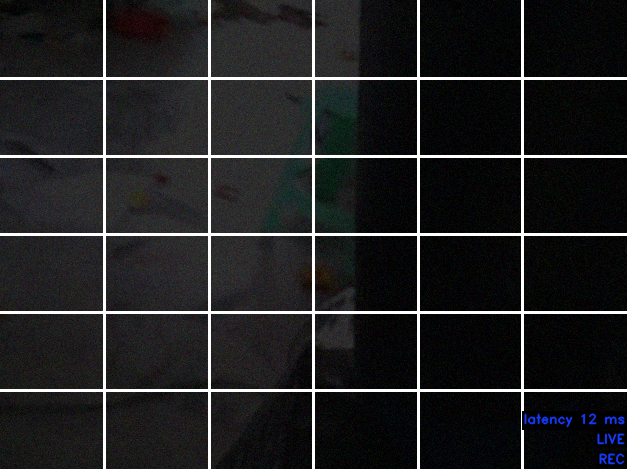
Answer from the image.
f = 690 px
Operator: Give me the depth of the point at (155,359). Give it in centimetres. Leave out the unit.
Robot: 123.1
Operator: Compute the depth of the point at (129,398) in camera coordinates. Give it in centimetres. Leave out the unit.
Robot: 113.8
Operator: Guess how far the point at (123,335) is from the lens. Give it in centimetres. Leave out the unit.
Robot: 127.2
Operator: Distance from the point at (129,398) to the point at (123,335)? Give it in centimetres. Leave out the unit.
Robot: 16.4
